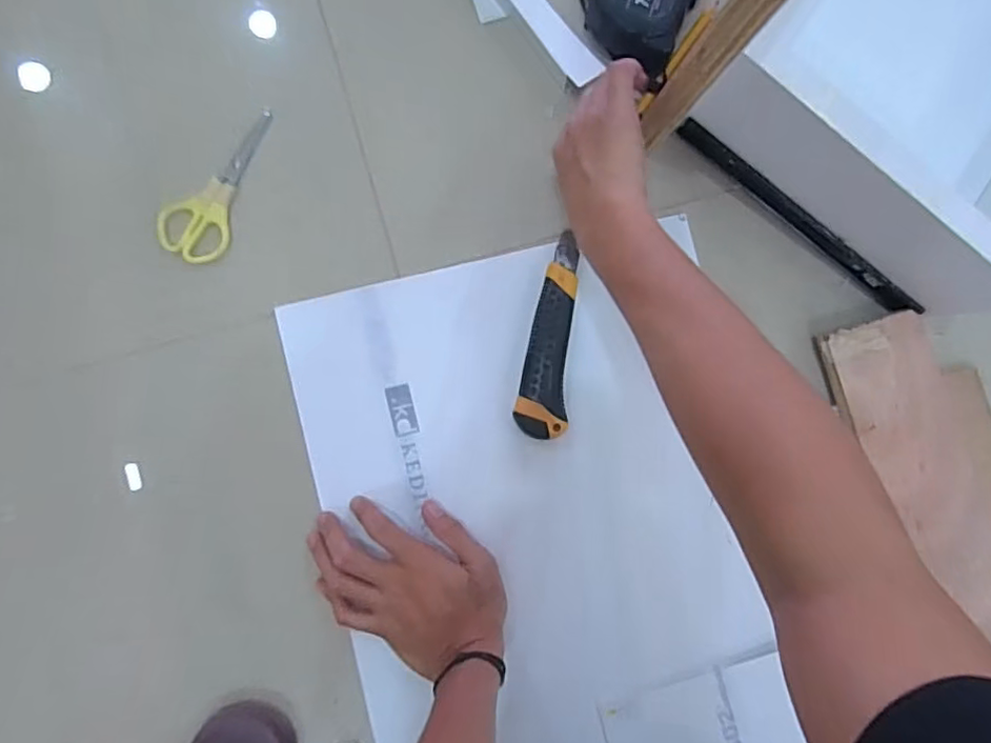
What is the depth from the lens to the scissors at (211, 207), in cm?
47.1
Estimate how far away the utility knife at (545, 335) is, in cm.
48.1
